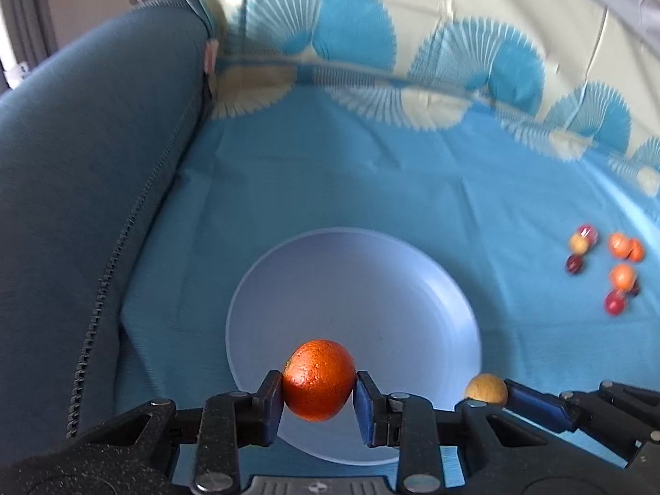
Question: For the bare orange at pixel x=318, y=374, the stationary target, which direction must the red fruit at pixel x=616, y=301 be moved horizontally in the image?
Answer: left

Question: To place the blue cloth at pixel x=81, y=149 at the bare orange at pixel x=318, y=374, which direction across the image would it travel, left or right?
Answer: right

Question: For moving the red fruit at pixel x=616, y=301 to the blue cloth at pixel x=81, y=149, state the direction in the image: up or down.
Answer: up

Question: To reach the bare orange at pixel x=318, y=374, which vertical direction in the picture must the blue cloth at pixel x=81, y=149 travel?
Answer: down

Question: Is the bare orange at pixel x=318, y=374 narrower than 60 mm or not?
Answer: yes

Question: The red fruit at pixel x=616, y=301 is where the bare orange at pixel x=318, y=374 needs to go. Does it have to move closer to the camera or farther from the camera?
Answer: farther

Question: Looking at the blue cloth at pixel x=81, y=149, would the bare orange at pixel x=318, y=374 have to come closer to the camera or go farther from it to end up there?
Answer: farther

